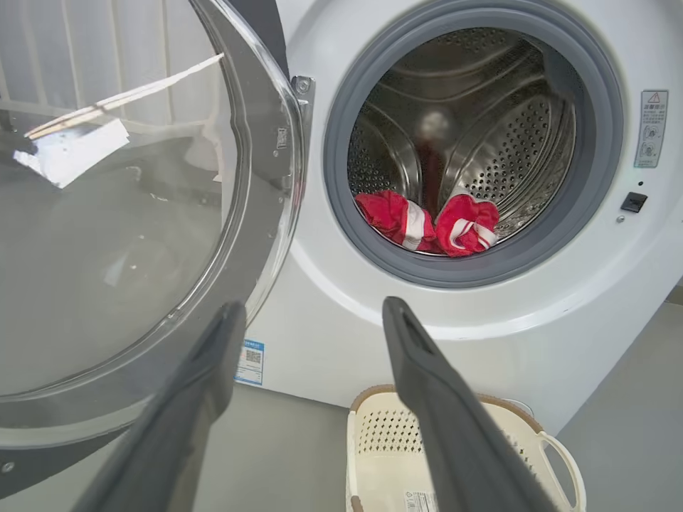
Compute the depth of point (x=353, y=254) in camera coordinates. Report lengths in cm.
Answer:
47.0 cm, roughly.
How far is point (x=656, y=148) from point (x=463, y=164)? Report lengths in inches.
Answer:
It's about 14.1 in.
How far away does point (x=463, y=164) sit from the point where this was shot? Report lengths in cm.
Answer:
70.7 cm, roughly.
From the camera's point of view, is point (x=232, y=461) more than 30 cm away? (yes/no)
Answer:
Yes
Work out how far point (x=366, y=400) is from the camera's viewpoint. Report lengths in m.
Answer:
Looks like 0.494 m.
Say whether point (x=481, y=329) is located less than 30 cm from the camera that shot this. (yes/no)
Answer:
No
